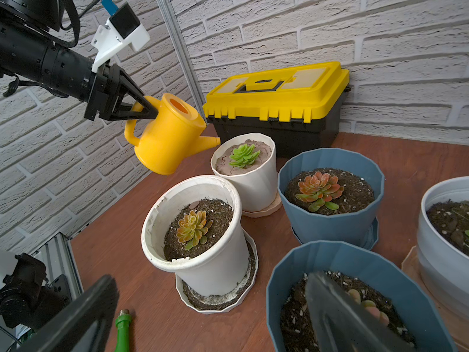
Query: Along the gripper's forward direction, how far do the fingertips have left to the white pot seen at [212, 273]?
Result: Approximately 134 millimeters.
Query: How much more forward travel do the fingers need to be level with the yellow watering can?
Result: The yellow watering can is 285 millimeters ahead.
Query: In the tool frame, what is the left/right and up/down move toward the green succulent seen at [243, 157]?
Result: The gripper should go 59 millimeters right and 66 millimeters down.
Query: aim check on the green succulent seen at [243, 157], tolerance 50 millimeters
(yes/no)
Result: no
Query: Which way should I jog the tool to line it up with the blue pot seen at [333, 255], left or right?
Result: Right.
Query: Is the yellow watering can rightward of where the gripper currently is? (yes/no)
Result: no
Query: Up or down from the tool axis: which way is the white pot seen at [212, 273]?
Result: To aim directly at the white pot seen at [212, 273], the end effector must shift, in its own frame, down.
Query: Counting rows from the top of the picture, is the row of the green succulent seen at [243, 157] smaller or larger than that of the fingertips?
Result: The row number is smaller for the green succulent seen at [243, 157].
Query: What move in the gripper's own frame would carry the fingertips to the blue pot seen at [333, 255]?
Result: In the end effector's own frame, reaching the blue pot seen at [333, 255] takes a move of 141 millimeters right, 98 millimeters down and 106 millimeters forward.
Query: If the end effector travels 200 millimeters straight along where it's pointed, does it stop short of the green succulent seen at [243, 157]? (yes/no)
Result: yes
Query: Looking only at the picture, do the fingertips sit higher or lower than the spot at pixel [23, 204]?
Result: The fingertips are lower in the picture.
